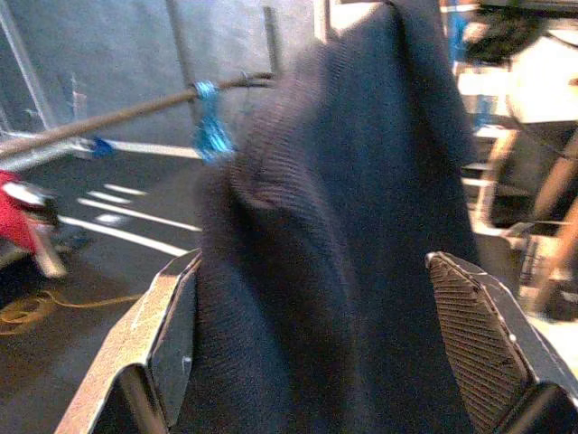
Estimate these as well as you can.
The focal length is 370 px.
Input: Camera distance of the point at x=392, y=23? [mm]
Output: 132 mm
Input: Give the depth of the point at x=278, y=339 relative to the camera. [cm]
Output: 9.3 cm
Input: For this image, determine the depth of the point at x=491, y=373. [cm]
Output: 7.4 cm
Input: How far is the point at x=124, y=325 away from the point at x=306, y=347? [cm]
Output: 4.4 cm
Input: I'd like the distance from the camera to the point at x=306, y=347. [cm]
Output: 9.4 cm
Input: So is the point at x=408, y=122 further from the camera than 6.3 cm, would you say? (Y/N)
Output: Y
